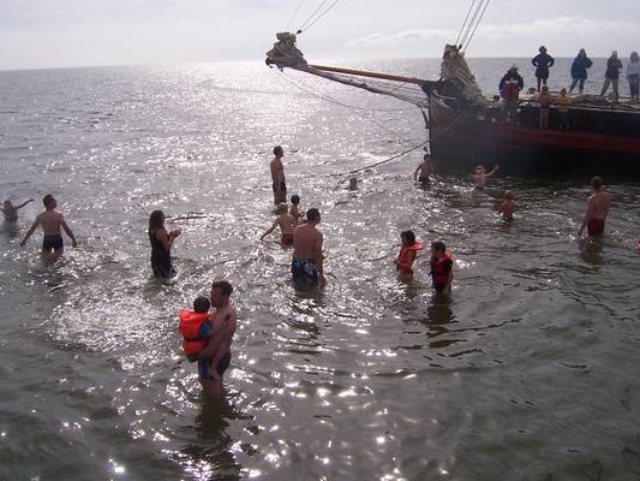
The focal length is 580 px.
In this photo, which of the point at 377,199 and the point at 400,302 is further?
the point at 377,199

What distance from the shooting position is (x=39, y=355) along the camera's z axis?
8.29m

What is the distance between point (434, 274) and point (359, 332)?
185cm

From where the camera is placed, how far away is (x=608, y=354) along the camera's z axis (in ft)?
26.6

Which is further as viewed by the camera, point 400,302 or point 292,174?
point 292,174

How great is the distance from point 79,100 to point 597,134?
75.2 m

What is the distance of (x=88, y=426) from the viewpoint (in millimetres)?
6608

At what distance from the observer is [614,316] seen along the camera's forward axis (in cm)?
926

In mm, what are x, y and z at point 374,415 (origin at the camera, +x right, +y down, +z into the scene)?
(625, 2022, 6699)

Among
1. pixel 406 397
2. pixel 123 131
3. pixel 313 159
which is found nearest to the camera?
pixel 406 397

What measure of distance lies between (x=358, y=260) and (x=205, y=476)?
7093 millimetres

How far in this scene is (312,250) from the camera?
32.8 feet

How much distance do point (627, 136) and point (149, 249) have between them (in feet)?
52.3

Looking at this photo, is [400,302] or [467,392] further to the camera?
[400,302]

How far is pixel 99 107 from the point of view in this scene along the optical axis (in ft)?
219

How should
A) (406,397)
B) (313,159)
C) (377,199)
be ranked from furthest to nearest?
(313,159) > (377,199) > (406,397)

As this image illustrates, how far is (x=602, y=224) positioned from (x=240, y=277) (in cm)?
818

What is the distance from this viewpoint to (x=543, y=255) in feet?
40.6

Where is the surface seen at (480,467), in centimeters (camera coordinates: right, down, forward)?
(163, 230, 588)

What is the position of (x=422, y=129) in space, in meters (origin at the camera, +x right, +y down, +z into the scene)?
(7.69, -8.37, 43.62)

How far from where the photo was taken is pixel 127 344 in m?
8.44

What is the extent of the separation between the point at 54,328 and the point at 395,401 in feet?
18.2

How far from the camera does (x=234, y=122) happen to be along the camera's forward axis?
170ft
